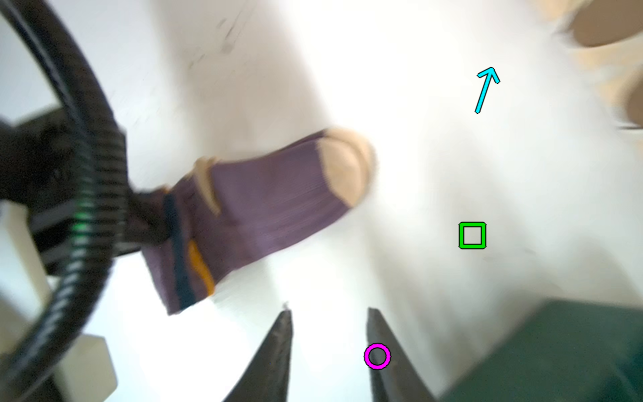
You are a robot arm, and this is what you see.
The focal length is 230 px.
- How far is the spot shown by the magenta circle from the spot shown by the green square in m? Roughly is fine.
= 0.23
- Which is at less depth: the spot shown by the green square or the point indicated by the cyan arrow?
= spot shown by the green square
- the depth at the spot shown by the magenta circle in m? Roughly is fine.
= 0.07
